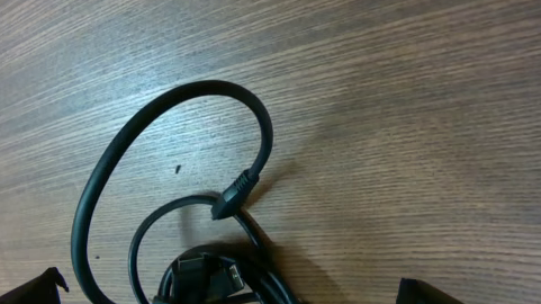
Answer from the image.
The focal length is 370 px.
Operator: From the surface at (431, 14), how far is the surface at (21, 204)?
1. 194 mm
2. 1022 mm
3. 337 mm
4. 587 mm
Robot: 3
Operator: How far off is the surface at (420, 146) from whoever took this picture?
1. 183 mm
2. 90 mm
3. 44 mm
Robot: 1
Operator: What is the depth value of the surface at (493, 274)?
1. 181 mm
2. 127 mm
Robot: 1
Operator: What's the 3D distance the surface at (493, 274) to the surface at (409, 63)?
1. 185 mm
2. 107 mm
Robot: 2
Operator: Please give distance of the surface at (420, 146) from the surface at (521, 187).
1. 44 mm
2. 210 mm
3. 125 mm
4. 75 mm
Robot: 1
